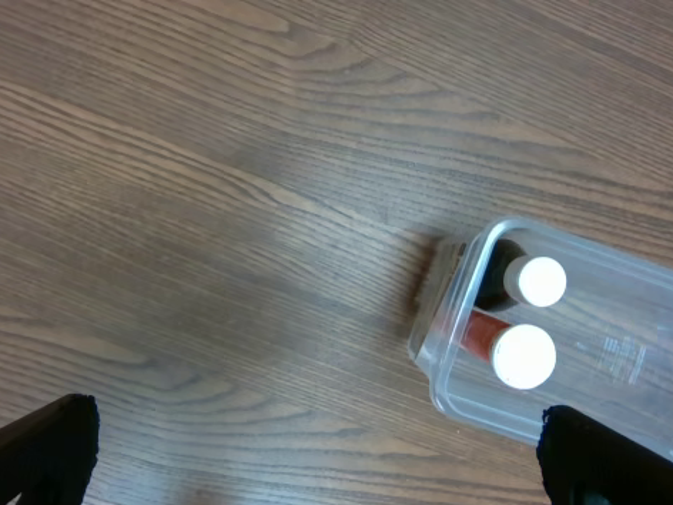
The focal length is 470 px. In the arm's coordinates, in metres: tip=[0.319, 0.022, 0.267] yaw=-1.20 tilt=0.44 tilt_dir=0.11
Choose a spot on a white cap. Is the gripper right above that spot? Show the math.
White cap: at (522, 355)
Spot straight below the gripper: (274, 290)
Offset right in the image ~ 0.125 m
Offset up in the image ~ -0.020 m
Image right, in the arm's axes = (cos(yaw), sin(yaw)) = (cos(-1.20), sin(-1.20)) = (0.362, -0.932)
Image up, in the arm's axes = (-sin(yaw), cos(yaw)) = (0.932, 0.362)
Move = offset right * image right + offset up * image up = 0.125 * (0.362, -0.932) + (-0.020) * (0.932, 0.362) = (0.027, -0.124) m
Target = tip + move = (0.319, 0.022) + (0.027, -0.124) = (0.346, -0.102) m
Distance to move = sqrt(0.027**2 + (-0.124)**2) = 0.127 m
Lined up (within 0.02 m)? 0.127 >= 0.02, so no
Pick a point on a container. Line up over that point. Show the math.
Container: at (662, 337)
Spot straight below the gripper: (274, 290)
Offset right in the image ~ 0.343 m
Offset up in the image ~ -0.042 m
Image right, in the arm's axes = (cos(yaw), sin(yaw)) = (cos(-1.20), sin(-1.20)) = (0.362, -0.932)
Image up, in the arm's axes = (-sin(yaw), cos(yaw)) = (0.932, 0.362)
Move = offset right * image right + offset up * image up = 0.343 * (0.362, -0.932) + (-0.042) * (0.932, 0.362) = (0.085, -0.335) m
Target = tip + move = (0.319, 0.022) + (0.085, -0.335) = (0.404, -0.313) m
Distance to move = sqrt(0.085**2 + (-0.335)**2) = 0.346 m
Lined up already (within 0.02 m)? 0.346 >= 0.02, so no
